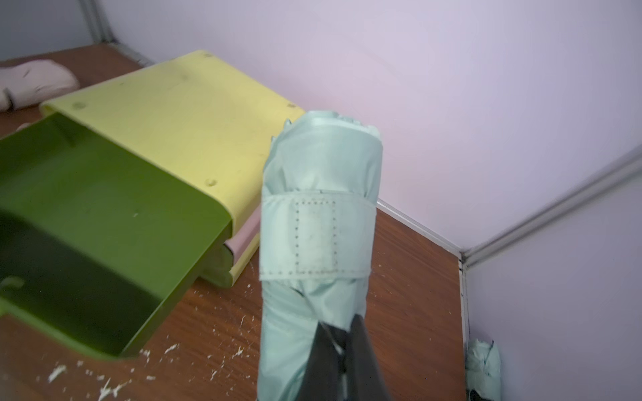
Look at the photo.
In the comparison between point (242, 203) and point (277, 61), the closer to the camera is point (242, 203).
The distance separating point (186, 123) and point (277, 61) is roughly 306 millimetres.
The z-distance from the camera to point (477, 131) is 449 millimetres.
